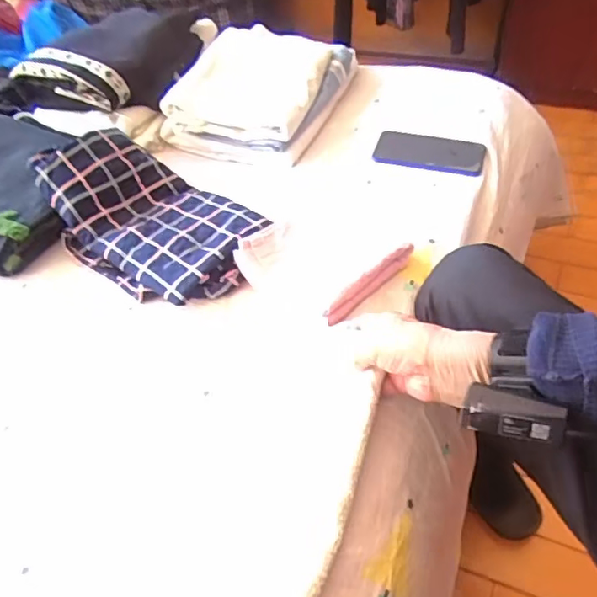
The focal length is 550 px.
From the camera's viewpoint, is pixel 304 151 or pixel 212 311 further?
pixel 304 151

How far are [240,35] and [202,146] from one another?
38.0cm

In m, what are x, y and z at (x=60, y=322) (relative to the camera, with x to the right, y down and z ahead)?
(-0.320, 0.033, 0.738)

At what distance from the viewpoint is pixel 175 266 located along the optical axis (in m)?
0.683

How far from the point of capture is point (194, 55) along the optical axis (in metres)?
1.180

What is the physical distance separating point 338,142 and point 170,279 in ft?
1.310

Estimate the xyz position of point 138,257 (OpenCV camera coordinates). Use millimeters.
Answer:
(-204, -52, 702)

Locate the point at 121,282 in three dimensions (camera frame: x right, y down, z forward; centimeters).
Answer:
(-23.0, -2.1, 71.8)

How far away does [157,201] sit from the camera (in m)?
0.784

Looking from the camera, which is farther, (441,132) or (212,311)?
(441,132)

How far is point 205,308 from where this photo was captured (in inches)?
25.87

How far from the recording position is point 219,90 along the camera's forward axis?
120.3 centimetres

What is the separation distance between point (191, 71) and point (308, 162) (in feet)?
1.455

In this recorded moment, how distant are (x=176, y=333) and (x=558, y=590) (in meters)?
0.637

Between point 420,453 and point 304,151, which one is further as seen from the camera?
point 304,151

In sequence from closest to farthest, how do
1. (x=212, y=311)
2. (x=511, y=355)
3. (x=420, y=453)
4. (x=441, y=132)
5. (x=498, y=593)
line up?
1. (x=511, y=355)
2. (x=420, y=453)
3. (x=212, y=311)
4. (x=498, y=593)
5. (x=441, y=132)

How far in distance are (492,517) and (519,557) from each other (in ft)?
0.205

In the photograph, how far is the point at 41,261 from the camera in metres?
0.788

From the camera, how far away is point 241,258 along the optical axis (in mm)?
674

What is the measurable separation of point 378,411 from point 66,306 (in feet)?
1.503

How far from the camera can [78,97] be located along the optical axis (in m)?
0.894

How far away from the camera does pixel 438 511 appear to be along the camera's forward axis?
551 millimetres

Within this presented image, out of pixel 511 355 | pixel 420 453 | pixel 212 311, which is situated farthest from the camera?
pixel 212 311
